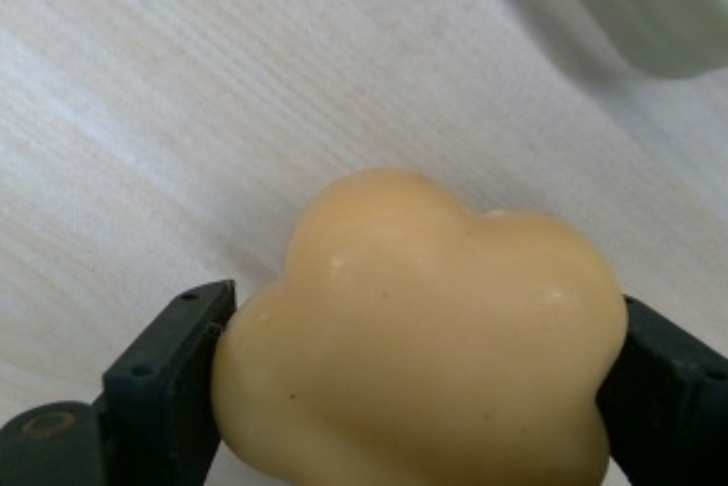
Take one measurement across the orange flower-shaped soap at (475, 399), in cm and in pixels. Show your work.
Actual size ≈ 5.6 cm
Endpoints: (233, 320), (608, 443)
Size in pixels = √((608 - 233)² + (443 - 320)²) = 395 px
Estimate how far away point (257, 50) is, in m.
0.12
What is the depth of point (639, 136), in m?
0.12
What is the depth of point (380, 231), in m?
0.06
